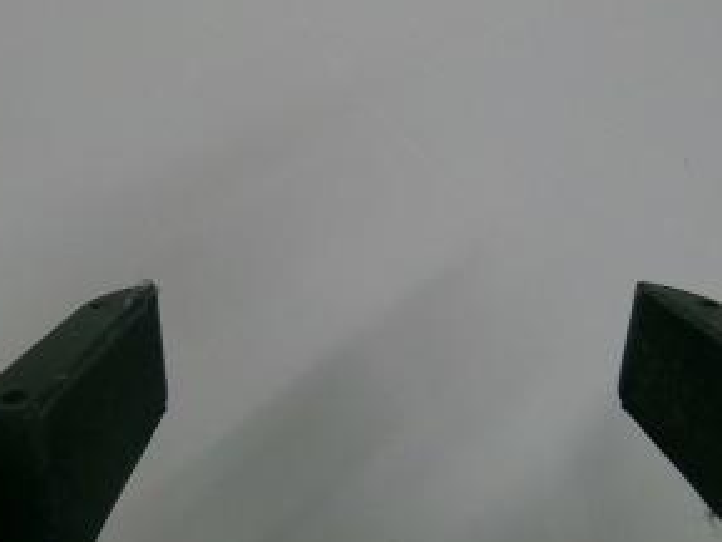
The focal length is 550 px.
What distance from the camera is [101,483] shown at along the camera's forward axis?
0.073m

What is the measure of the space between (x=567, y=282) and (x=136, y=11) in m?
0.195

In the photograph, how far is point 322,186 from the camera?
17.9cm

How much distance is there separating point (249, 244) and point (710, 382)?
4.93 inches

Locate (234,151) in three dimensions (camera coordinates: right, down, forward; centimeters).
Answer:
(-4.4, -4.1, 18.5)

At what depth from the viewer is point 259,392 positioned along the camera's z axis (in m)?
0.147

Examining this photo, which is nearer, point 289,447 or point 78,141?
point 289,447

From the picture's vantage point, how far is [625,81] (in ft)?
0.667

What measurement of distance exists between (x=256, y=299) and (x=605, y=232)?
0.109 meters

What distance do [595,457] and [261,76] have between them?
166 millimetres

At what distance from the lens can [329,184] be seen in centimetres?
18.0

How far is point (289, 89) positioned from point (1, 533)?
0.169m

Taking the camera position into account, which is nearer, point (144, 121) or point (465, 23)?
point (144, 121)

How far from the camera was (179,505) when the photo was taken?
0.432 feet

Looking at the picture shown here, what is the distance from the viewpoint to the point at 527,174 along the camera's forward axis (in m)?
0.183

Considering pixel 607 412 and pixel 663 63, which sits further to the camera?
pixel 663 63

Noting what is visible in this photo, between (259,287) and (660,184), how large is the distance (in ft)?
0.438

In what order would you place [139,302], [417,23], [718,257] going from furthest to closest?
[417,23]
[718,257]
[139,302]

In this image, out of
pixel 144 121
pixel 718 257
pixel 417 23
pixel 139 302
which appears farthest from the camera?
pixel 417 23

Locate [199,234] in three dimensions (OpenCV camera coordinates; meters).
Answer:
(-0.051, -0.011, 0.170)

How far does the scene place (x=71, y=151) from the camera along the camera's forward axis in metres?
0.184

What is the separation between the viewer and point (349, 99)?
0.647 ft

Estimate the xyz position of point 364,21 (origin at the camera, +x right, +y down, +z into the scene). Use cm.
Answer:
(0.1, -9.9, 21.6)
